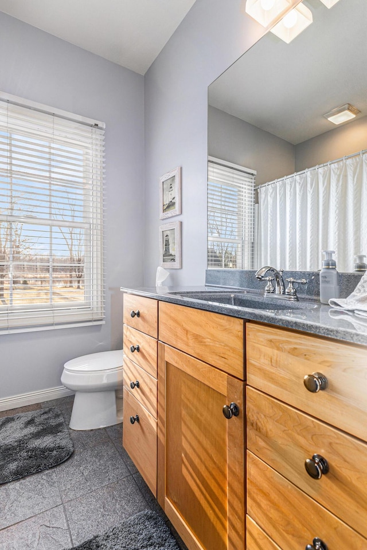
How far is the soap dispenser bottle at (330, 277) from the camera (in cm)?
105.2
